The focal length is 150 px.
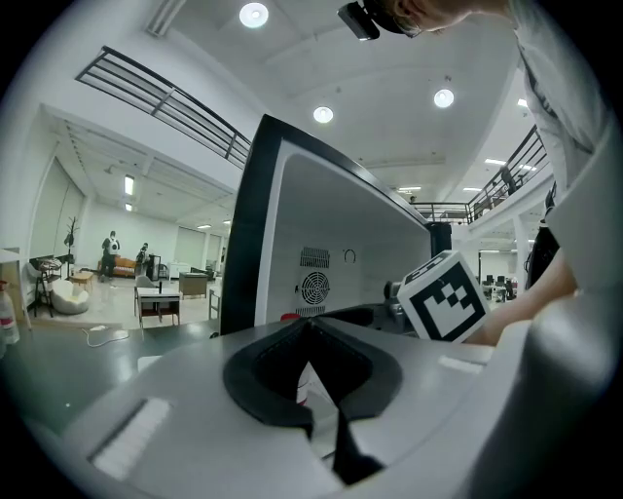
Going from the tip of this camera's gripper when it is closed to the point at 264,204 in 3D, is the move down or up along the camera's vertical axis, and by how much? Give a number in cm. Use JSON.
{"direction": "up", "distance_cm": 8.3}

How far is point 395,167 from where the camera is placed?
5.612 metres

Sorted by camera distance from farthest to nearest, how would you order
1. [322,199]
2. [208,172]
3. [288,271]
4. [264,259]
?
1. [208,172]
2. [288,271]
3. [322,199]
4. [264,259]

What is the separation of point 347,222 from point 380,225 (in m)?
0.071

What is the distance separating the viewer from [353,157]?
18.520ft

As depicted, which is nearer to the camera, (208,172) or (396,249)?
(396,249)

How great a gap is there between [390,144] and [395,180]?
2.402 m

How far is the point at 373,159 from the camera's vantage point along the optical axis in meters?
5.523

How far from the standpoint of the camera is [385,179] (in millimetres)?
6608

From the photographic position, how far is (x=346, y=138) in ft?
15.522

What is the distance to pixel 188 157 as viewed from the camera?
167.7 cm

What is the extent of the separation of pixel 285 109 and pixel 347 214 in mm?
5338

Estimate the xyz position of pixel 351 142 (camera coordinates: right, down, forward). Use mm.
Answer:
(1739, -3993, 4889)

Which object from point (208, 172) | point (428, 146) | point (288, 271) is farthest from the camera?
point (428, 146)

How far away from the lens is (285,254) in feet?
1.082

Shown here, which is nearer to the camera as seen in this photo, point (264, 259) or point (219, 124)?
point (264, 259)

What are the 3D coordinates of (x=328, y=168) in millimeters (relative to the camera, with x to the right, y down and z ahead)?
(22, -78, 137)

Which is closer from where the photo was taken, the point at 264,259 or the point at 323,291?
the point at 264,259

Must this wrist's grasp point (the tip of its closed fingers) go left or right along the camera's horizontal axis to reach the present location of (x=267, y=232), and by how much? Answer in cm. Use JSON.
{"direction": "left", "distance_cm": 3.6}

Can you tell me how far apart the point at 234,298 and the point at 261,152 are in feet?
0.361

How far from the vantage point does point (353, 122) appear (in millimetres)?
3987

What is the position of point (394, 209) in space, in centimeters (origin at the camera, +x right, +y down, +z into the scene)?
(13.7, -5.7, 20.6)

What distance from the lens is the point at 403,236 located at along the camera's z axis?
1.086 feet

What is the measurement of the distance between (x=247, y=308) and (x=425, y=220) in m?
0.395

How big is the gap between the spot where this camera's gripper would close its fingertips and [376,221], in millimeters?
216

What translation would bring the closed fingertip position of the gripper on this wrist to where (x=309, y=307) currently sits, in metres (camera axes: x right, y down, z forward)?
(-0.004, 0.102, 0.237)

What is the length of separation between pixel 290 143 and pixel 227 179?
292.6 cm
